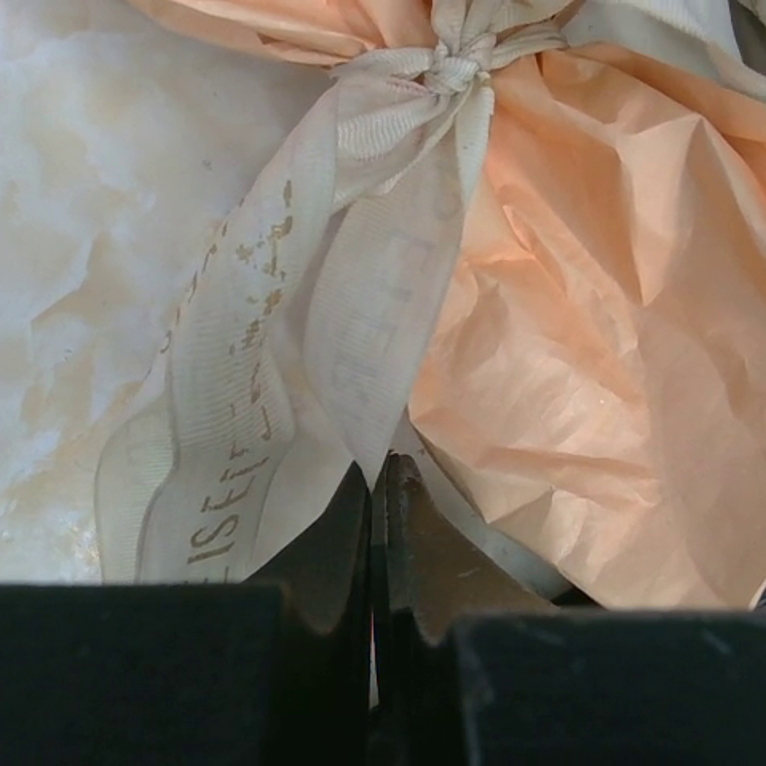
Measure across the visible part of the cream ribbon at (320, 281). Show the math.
Physical span ≈ 4.4 cm
Opposite edges: (219, 230), (429, 336)
Span in the image = sqrt((429 - 219)^2 + (336 - 230)^2) = 235 px
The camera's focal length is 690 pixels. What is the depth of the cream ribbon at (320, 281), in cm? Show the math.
Depth = focal length * physical span / span in the image = 690 * 4.4 / 235 = 12.9 cm
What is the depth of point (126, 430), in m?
0.164
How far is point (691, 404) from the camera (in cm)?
14.5
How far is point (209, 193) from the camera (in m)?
0.169
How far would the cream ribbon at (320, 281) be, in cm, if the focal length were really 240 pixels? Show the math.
Depth = focal length * physical span / span in the image = 240 * 4.4 / 235 = 4.5 cm
